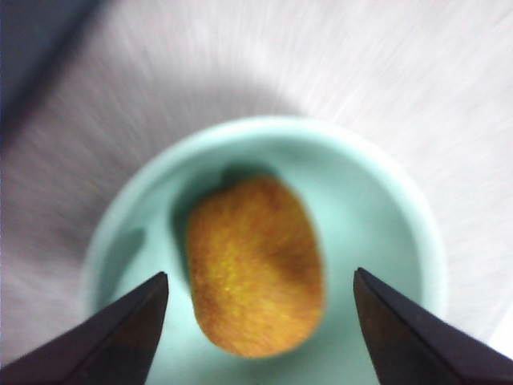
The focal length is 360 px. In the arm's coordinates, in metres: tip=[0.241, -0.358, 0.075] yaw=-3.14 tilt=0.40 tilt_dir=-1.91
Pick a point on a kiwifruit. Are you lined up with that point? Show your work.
Kiwifruit: at (255, 267)
Going straight down, the gripper lands at: (262, 276)
Offset right in the picture ≈ -0.002 m
Offset up in the picture ≈ 0.003 m
Picture right, in the arm's axes = (cos(yaw), sin(yaw)) = (cos(-3.14), sin(-3.14)) = (-1.000, -0.002)
Picture up, in the arm's axes = (-sin(yaw), cos(yaw)) = (0.002, -1.000)
Move = offset right * picture right + offset up * picture up = -0.002 * (-1.000, -0.002) + 0.003 * (0.002, -1.000) = (0.002, -0.003) m
New position = tip + move = (0.241, -0.358) + (0.002, -0.003) = (0.243, -0.361) m
Length of the move = sqrt(0.002^2 + (-0.003)^2) = 0.004 m
Lined up (within 0.02 m)? 0.004 < 0.02, so yes
